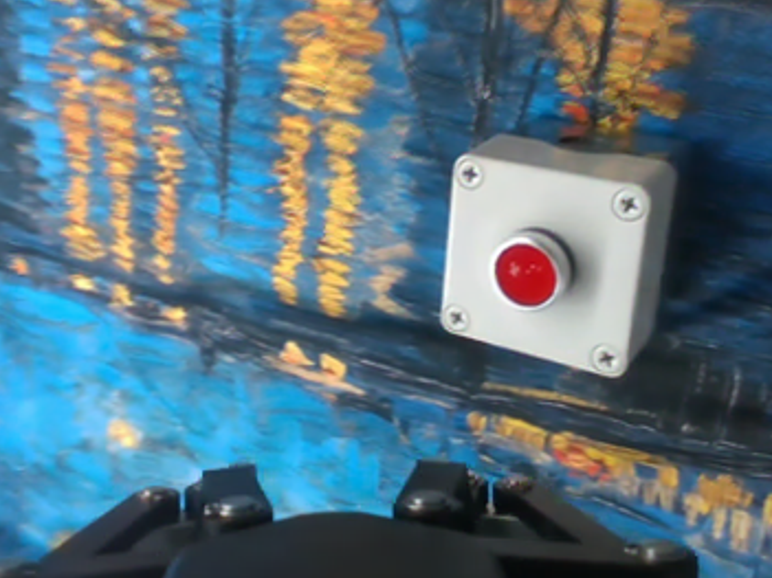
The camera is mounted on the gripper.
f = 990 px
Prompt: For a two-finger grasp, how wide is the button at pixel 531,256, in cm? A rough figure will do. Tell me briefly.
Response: Side to side, the width of the button at pixel 531,256 is about 3 centimetres.

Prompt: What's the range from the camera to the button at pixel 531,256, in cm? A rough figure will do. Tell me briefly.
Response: The z-distance from the camera to the button at pixel 531,256 is 36 centimetres.

